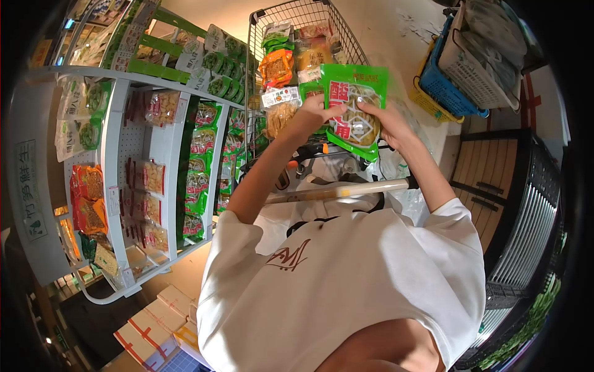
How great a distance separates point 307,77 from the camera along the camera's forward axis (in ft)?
2.216

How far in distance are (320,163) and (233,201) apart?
111.2cm

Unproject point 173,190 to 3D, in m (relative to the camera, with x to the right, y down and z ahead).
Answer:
(-0.469, 0.002, 0.688)

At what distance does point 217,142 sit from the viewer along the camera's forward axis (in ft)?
2.935

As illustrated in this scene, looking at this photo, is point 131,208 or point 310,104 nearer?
point 310,104

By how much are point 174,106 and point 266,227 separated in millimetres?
1261

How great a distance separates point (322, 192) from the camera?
1.495ft

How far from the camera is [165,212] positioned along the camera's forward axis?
27.85 inches

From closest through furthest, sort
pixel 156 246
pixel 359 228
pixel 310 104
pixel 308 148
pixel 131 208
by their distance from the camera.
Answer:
pixel 359 228
pixel 310 104
pixel 308 148
pixel 131 208
pixel 156 246

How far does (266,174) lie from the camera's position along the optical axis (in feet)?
1.161

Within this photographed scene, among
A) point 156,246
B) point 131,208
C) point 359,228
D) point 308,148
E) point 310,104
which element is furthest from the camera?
point 156,246

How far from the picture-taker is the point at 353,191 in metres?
0.440

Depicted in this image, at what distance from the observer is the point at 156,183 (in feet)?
2.246

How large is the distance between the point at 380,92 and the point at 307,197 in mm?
294

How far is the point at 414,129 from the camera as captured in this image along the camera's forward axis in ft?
3.536

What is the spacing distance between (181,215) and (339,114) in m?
0.936

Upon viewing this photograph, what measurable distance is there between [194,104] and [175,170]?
0.352 metres

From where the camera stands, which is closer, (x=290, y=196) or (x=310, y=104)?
(x=310, y=104)

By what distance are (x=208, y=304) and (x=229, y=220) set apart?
15.8 centimetres

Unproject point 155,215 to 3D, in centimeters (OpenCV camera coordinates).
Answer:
(-62.0, 12.2, 73.6)

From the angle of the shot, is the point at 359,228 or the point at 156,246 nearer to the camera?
the point at 359,228

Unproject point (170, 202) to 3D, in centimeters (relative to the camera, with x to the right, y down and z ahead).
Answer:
(-48.3, 5.1, 68.2)

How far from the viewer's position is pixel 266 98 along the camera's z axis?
0.604 metres
